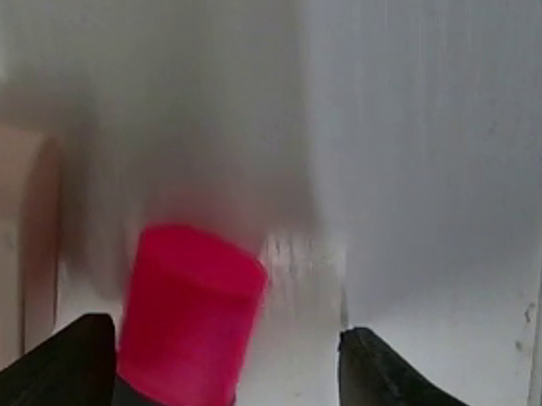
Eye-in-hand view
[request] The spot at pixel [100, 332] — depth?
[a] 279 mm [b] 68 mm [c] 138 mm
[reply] [c]
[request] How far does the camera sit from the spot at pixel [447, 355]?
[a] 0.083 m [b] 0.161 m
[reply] [b]
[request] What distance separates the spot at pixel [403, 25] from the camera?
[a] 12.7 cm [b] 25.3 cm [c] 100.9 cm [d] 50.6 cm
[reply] [a]
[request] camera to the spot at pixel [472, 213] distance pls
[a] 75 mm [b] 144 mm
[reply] [b]
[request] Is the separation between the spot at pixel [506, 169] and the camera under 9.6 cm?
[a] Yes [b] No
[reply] [b]
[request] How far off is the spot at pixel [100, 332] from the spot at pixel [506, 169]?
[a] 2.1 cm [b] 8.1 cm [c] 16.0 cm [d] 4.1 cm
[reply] [b]
